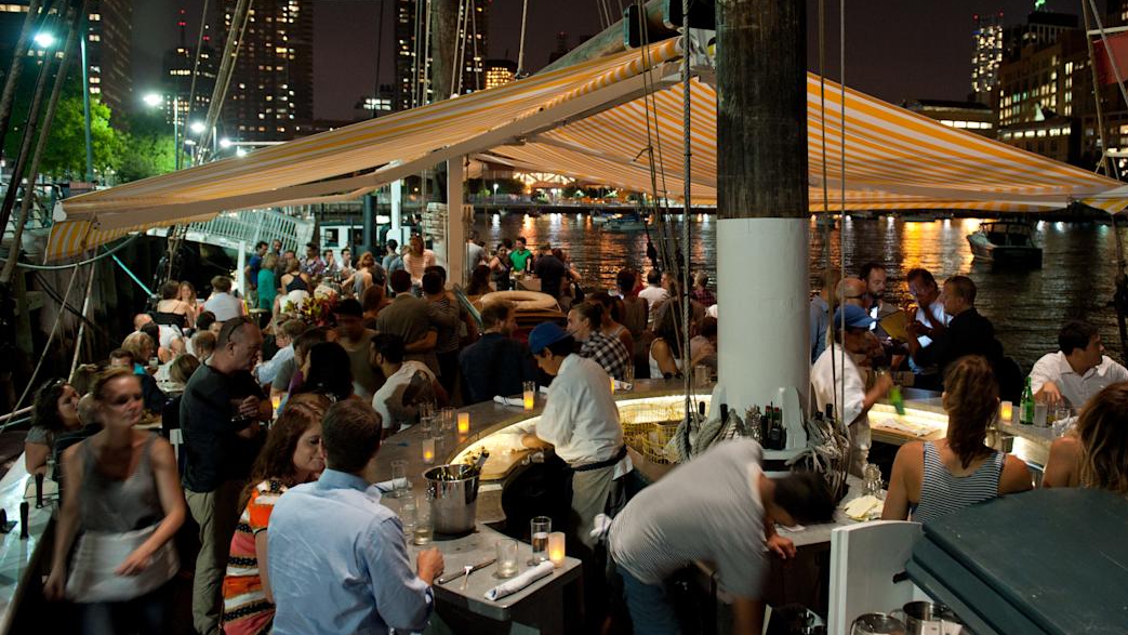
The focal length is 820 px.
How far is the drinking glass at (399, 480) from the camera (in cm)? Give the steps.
Edge pixels: (399, 458), (402, 496)
True size ≈ 17.3 cm
Size in the image = √((402 − 399)² + (496 − 458)²) = 38 px
Distance = focal length × true size ÷ size in the image = 820 × 17.3 ÷ 38 = 373.3 cm
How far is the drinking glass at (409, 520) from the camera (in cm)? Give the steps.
Edge pixels: (408, 491), (413, 543)
True size ≈ 22.0 cm
Size in the image = √((413 − 408)² + (543 − 491)²) = 52 px
Distance = focal length × true size ÷ size in the image = 820 × 22.0 ÷ 52 = 346.9 cm
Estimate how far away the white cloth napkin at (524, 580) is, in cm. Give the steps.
Edge pixels: (486, 599), (554, 564)
True size ≈ 27.4 cm
Size in the image = √((554 − 486)² + (599 − 564)²) = 76 px
Distance = focal length × true size ÷ size in the image = 820 × 27.4 ÷ 76 = 295.6 cm
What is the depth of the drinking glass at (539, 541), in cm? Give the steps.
Edge pixels: (540, 515), (542, 561)
True size ≈ 17.5 cm
Size in the image = √((542 − 540)² + (561 − 515)²) = 46 px
Distance = focal length × true size ÷ size in the image = 820 × 17.5 ÷ 46 = 312.0 cm
